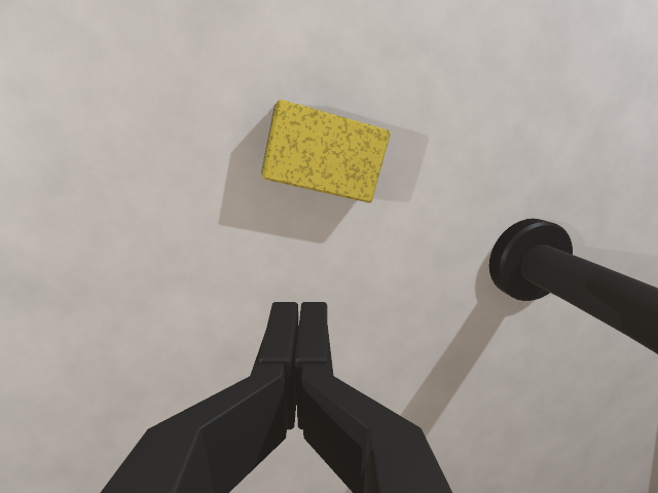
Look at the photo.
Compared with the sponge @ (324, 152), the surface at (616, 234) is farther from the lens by 5.1 inches.
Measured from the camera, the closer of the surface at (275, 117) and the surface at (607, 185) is the surface at (275, 117).
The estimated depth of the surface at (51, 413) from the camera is 13.5 inches.
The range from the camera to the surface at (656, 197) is 16.5 inches.
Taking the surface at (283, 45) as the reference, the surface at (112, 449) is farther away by 2.8 inches.
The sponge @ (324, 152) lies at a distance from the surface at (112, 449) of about 14.2 inches.
